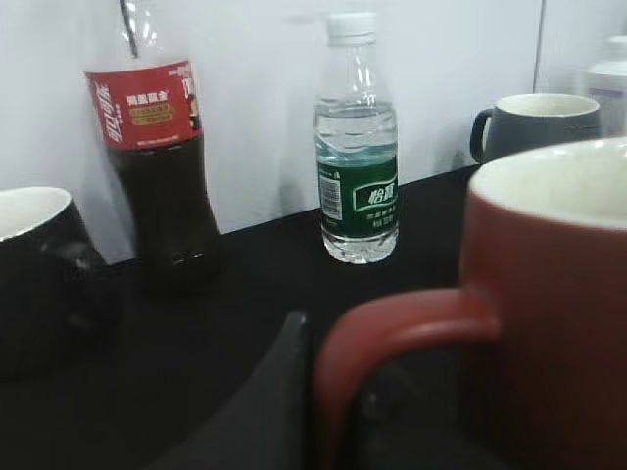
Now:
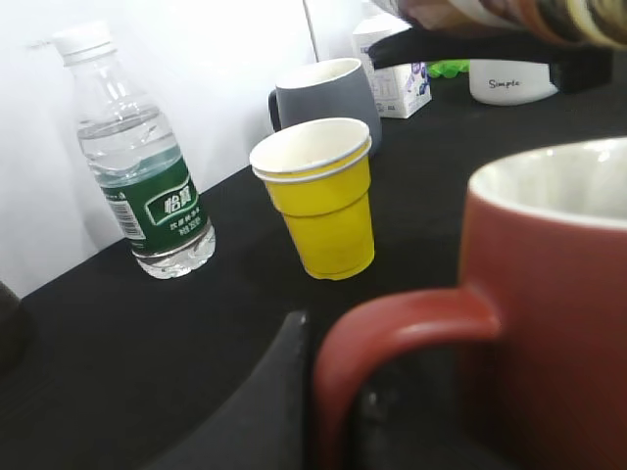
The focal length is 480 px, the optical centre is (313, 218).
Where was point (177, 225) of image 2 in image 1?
[373, 217]
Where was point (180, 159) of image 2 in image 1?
[395, 156]
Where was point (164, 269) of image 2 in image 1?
[344, 252]
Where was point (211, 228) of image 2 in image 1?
[397, 229]
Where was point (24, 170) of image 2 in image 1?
[250, 128]
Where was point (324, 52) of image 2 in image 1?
[544, 83]
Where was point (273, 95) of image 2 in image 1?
[485, 115]
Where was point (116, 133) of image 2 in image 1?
[350, 117]
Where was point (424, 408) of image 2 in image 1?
on the gripper
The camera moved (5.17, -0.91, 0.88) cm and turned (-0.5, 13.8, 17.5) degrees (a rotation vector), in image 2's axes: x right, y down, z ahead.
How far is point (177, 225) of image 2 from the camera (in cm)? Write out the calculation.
Same point in image 1: (373, 217)
Lens distortion: small
With the camera's turn undone = (373, 217) rotated by (0.5, -13.8, -17.5) degrees = (255, 212)
Disparity in x = 255 - 177 = 78 px
Pixels from centre = 255 - 313 = -58 px
Depth = (focal length * move right - pixels from centre * move ahead) / disparity = (480 * 5.17 - (-58) * 0.88) / 78 = (2481.6 - (-51.04)) / 78 = 2532.64 / 78 = 32.5 cm
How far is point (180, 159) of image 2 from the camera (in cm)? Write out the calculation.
Same point in image 1: (395, 156)
Lens distortion: small
With the camera's turn undone = (395, 156) rotated by (0.5, -13.8, -17.5) degrees = (257, 148)
Disparity in x = 257 - 180 = 77 px
Pixels from centre = 257 - 313 = -56 px
Depth = (focal length * move right - pixels from centre * move ahead) / disparity = (480 * 5.17 - (-56) * 0.88) / 77 = (2481.6 - (-49.28)) / 77 = 2530.88 / 77 = 32.9 cm
